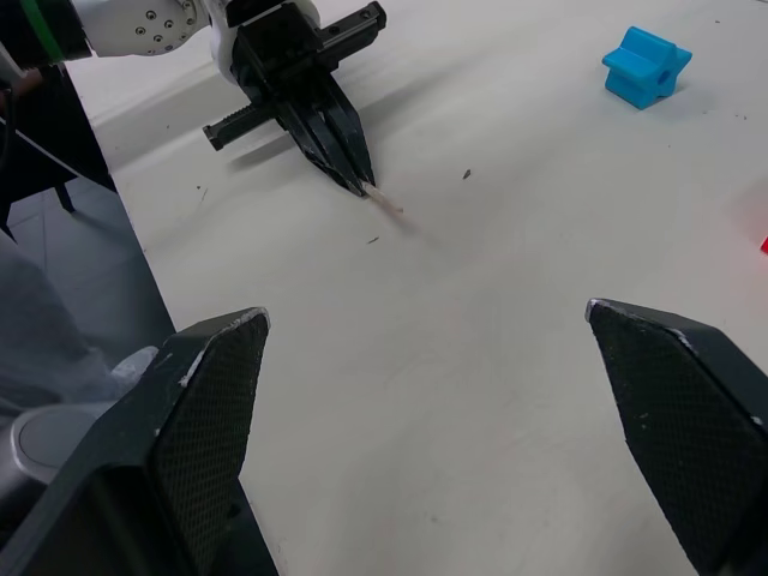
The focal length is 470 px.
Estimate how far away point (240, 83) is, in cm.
26.4
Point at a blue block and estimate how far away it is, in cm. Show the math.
Pixel: (646, 65)
Edges: (612, 52), (675, 86)
Apparent span = √((675 − 612)² + (86 − 52)²) = 72 px
True span ≈ 4.0 cm
Depth = focal length × true span ÷ apparent span = 470 × 4.0 ÷ 72 = 26.1 cm
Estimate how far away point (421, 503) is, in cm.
15.4
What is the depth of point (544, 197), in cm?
22.8
